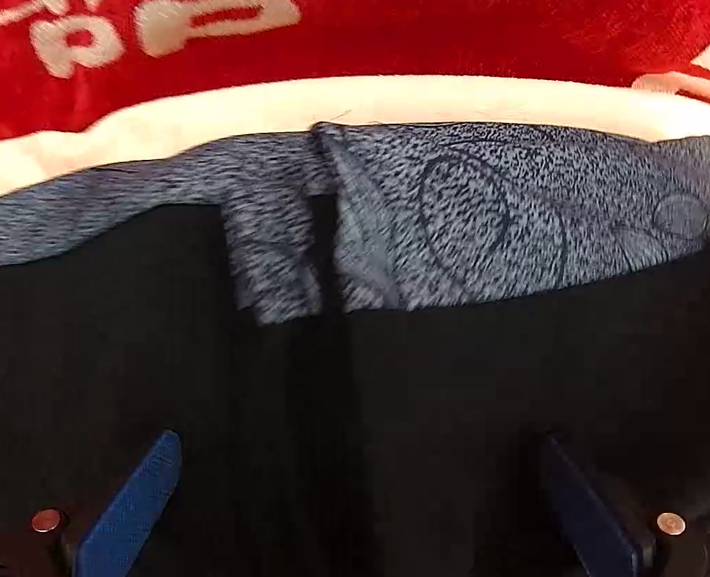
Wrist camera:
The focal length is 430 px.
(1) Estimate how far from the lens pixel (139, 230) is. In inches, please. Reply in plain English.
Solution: The camera is 6.0 in from pixel (139, 230).
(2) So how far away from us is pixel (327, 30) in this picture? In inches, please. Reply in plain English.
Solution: It's about 6.5 in away.
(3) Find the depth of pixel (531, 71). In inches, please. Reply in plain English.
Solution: Depth: 7.9 in.
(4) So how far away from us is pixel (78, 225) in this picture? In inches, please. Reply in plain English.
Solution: Looks like 6.1 in.
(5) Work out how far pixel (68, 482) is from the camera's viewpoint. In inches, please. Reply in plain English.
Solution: The camera is 4.4 in from pixel (68, 482).
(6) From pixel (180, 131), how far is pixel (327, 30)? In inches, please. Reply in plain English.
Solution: Roughly 3.3 in.
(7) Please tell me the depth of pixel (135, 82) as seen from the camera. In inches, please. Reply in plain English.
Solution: It's 6.6 in away.
